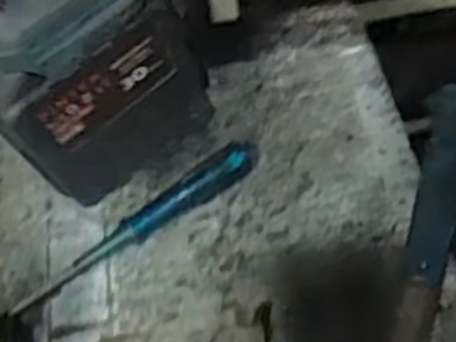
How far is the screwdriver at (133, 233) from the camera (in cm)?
59.6
